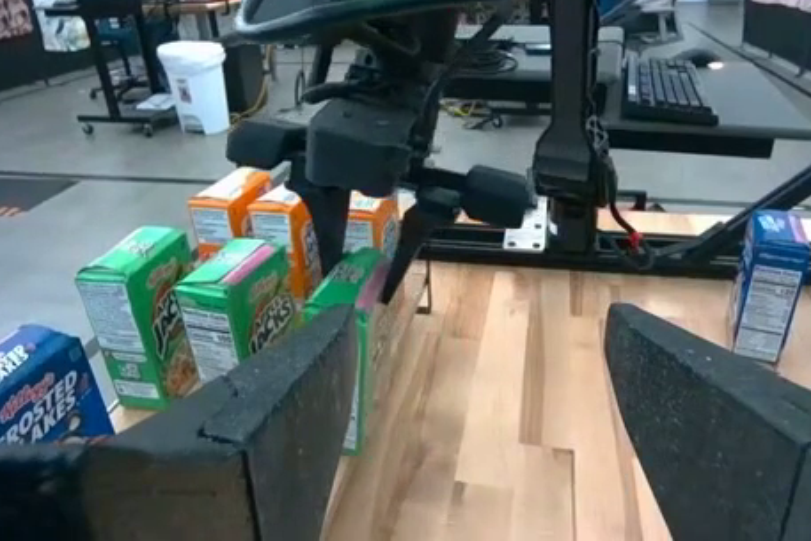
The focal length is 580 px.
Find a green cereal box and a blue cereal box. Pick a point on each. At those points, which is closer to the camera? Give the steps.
Green cereal box: at (128, 281), depth: about 38.6 cm
Blue cereal box: at (18, 398), depth: about 29.4 cm
Comparison: 29.4 < 38.6
Closer: blue cereal box
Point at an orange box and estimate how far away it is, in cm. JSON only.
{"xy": [219, 204], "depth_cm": 49.2}
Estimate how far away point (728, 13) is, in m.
5.754
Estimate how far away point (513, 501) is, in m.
0.409
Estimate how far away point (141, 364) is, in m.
0.414
